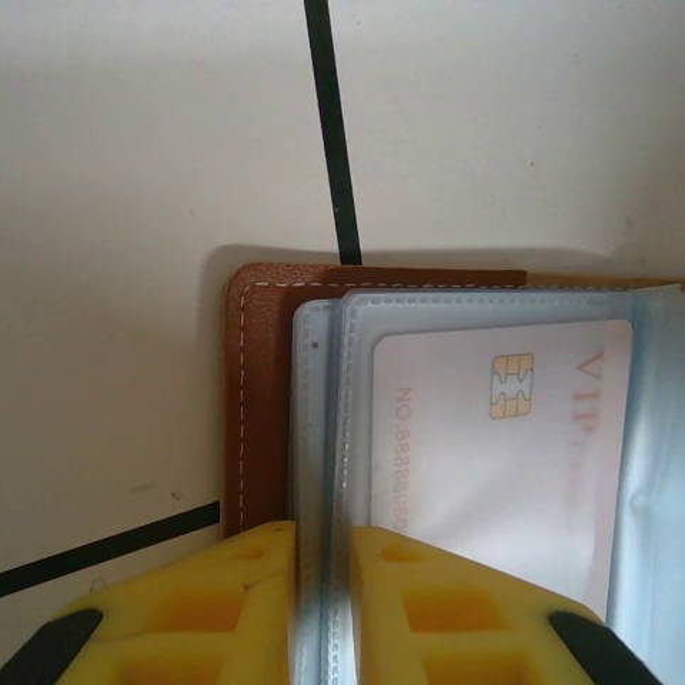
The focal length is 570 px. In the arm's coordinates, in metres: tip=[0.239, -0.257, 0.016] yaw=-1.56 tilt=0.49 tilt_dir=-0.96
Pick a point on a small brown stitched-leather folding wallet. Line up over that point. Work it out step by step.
Small brown stitched-leather folding wallet: pixel (266, 293)
Where the gripper would land: (324, 551)
Gap right in the picture ≈ -0.008 m
Gap up in the picture ≈ 0.043 m
Picture right, in the arm's axes = (cos(yaw), sin(yaw)) = (cos(-1.56), sin(-1.56)) = (0.011, -1.000)
Picture up, in the arm's axes = (-sin(yaw), cos(yaw)) = (1.000, 0.011)
Move = gap right · picture right + gap up · picture up = -0.008 · (0.011, -1.000) + 0.043 · (1.000, 0.011) = (0.043, 0.008) m
Target = tip + move = (0.239, -0.257) + (0.043, 0.008) = (0.282, -0.249) m
Distance to move = √(0.043² + 0.008²) = 0.044 m
Lined up before moving (within 0.02 m)? 0.044 ≥ 0.02, so no
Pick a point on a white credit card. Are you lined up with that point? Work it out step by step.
White credit card: pixel (497, 421)
Where the gripper would land: (324, 551)
Gap right in the picture ≈ 0.031 m
Gap up in the picture ≈ 0.020 m
Picture right, in the arm's axes = (cos(yaw), sin(yaw)) = (cos(-1.56), sin(-1.56)) = (0.011, -1.000)
Picture up, in the arm's axes = (-sin(yaw), cos(yaw)) = (1.000, 0.011)
Move = gap right · picture right + gap up · picture up = 0.031 · (0.011, -1.000) + 0.020 · (1.000, 0.011) = (0.020, -0.031) m
Target = tip + move = (0.239, -0.257) + (0.020, -0.031) = (0.259, -0.288) m
Distance to move = √(0.020² + (-0.031)²) = 0.037 m
Lined up (within 0.02 m)? 0.037 ≥ 0.02, so no
